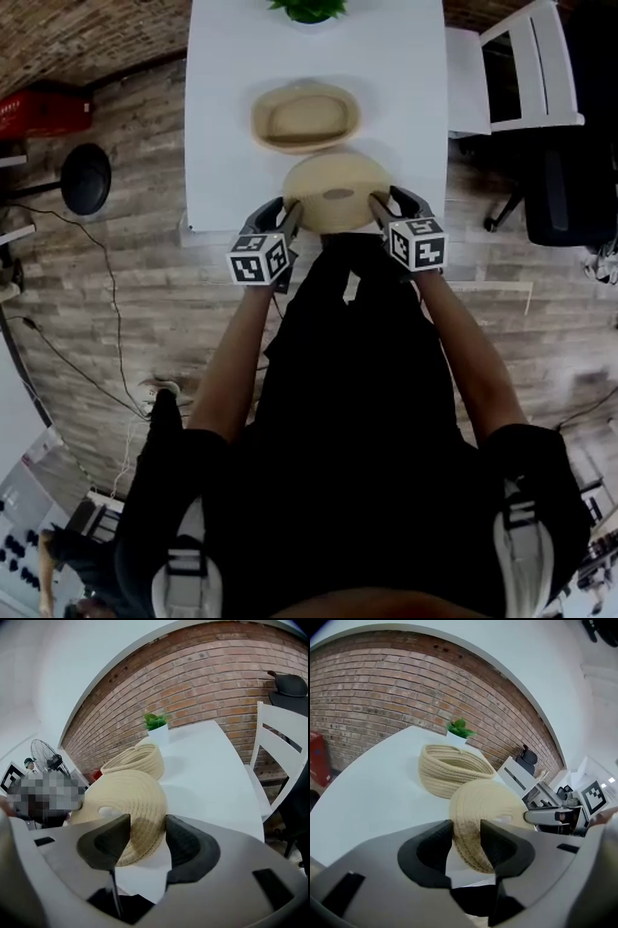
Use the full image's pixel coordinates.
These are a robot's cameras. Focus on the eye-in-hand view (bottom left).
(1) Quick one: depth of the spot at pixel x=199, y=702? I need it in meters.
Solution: Approximately 0.505 meters.
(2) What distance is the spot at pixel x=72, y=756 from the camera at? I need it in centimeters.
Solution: Approximately 177.5 centimeters.
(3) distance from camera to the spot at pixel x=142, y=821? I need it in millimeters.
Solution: Approximately 101 millimeters.
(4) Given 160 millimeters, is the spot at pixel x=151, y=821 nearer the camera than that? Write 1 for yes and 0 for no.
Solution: 1
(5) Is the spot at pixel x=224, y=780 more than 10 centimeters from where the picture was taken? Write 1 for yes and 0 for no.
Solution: 1
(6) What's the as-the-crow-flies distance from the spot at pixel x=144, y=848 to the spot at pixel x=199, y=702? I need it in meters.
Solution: Approximately 0.788 meters.
